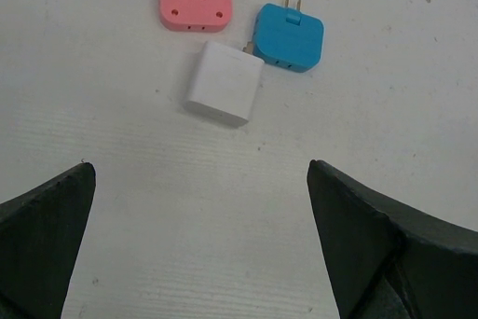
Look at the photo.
jaw tips to the blue adapter at x=290, y=36 forward along the tool axis (cm) ... 19
jaw tip to the white adapter at x=224, y=82 distance (cm) ... 15
the blue adapter at x=290, y=36 lateral side relative to the gripper ... right
measured depth of the pink adapter at x=196, y=0 (cm) ... 32
